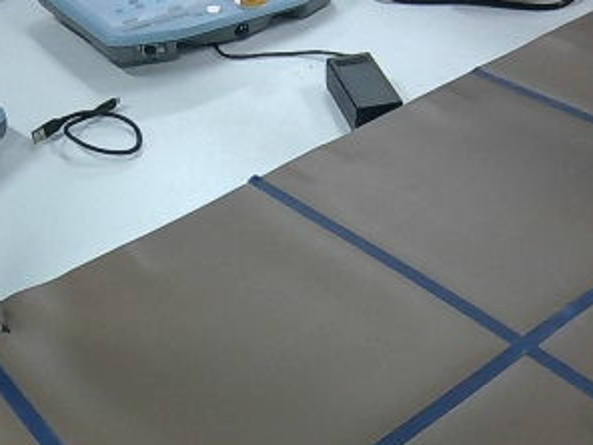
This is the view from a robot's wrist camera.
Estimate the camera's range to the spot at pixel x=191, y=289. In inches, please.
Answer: 22.9
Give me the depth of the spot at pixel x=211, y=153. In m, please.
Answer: 0.837
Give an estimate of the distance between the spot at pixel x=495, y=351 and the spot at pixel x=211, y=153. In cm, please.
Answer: 38.4
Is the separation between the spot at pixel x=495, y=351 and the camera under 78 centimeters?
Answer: yes
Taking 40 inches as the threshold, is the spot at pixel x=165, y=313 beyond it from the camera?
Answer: no
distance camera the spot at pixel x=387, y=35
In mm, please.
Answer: 1016
